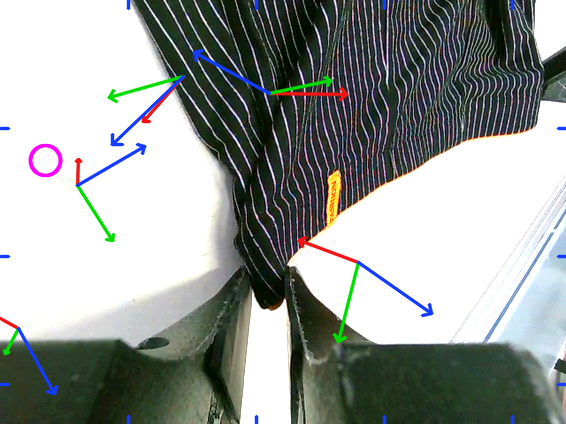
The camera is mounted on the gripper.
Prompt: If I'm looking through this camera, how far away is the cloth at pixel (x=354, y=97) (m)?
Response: It's roughly 0.164 m from the lens.

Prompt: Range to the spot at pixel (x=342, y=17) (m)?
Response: Maybe 0.148 m.

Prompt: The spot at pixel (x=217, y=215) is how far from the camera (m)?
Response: It's roughly 0.137 m from the lens.

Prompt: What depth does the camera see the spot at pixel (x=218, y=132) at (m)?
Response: Roughly 0.123 m.

